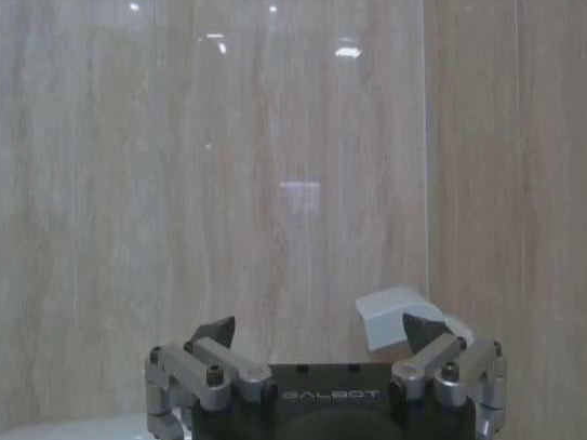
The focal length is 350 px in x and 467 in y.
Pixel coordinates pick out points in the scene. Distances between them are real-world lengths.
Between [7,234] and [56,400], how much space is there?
215 millimetres

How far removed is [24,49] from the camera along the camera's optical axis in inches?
23.27

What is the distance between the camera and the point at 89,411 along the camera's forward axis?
1.853 feet

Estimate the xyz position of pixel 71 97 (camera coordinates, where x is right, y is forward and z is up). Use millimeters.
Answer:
(-366, 591, 152)

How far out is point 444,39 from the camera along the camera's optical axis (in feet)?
1.819

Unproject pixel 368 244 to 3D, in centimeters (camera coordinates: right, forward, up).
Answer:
(12.4, 57.8, -3.0)

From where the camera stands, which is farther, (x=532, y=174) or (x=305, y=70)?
(x=305, y=70)

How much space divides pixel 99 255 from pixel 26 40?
29.3 cm

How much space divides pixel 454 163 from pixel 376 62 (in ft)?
0.612

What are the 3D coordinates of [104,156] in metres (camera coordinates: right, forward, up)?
(-0.312, 0.589, 0.079)

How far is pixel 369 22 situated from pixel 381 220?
0.850ft

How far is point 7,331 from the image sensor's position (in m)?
0.568

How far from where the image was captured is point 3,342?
56.6 cm

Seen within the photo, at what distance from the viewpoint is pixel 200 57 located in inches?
23.53

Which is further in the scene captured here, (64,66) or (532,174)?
(64,66)

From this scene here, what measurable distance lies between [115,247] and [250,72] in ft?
1.019

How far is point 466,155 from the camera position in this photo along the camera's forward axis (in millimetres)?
500

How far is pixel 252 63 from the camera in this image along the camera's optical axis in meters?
0.598

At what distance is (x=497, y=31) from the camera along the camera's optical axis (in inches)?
16.39

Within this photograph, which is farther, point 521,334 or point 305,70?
point 305,70

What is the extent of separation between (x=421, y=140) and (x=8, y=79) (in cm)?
68.8
